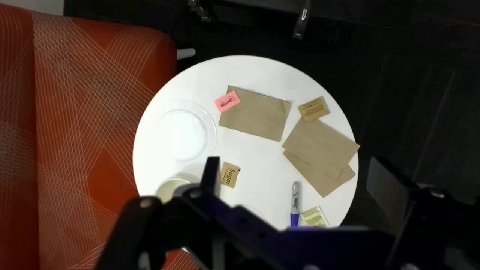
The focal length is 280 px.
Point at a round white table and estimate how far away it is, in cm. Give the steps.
Pixel: (259, 161)
Edge pixels: (144, 112), (358, 163)
Size in pixels = √((358 − 144)² + (163 − 112)²) = 220 px
Actual size ≈ 57.1 cm
Depth = focal length × actual size ÷ size in pixels = 280 × 57.1 ÷ 220 = 72.7 cm
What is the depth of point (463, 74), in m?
1.362
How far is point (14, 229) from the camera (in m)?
1.019
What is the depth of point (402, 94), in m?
1.415
